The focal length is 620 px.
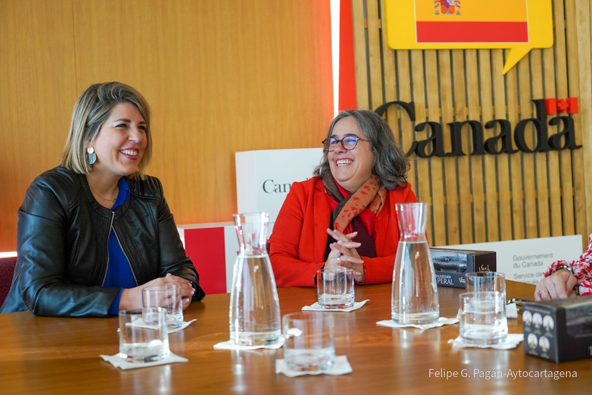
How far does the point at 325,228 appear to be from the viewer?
2.75 metres

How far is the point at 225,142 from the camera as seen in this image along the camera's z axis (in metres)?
5.17

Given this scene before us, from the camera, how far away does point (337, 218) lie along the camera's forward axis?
8.98 feet

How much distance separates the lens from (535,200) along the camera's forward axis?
19.6ft

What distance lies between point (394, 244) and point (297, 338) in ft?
5.35

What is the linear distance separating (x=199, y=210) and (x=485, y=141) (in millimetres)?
2695

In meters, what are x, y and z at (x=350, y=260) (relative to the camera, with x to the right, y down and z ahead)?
(0.19, 0.22, 2.19)

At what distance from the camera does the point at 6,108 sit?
181 inches

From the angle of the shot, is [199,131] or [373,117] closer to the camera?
[373,117]

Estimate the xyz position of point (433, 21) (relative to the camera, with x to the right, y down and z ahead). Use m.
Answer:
(1.22, -1.55, 5.50)

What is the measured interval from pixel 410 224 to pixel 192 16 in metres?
3.99

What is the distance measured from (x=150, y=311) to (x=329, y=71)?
439cm

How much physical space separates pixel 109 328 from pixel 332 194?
4.80 ft

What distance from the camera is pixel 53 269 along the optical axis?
2.08 meters

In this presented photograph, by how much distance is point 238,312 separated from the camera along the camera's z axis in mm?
1377

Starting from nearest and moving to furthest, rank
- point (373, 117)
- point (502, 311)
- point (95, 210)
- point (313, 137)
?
1. point (502, 311)
2. point (95, 210)
3. point (373, 117)
4. point (313, 137)

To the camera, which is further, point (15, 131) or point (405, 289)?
point (15, 131)

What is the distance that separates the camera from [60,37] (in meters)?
4.70

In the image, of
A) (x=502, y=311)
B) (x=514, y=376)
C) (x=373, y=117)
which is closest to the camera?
(x=514, y=376)

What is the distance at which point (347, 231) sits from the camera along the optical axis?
2.75 m

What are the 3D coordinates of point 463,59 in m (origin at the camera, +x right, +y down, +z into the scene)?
(1.53, -1.26, 5.70)

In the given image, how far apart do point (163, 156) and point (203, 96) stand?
1.96 feet

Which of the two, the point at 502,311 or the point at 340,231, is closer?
the point at 502,311
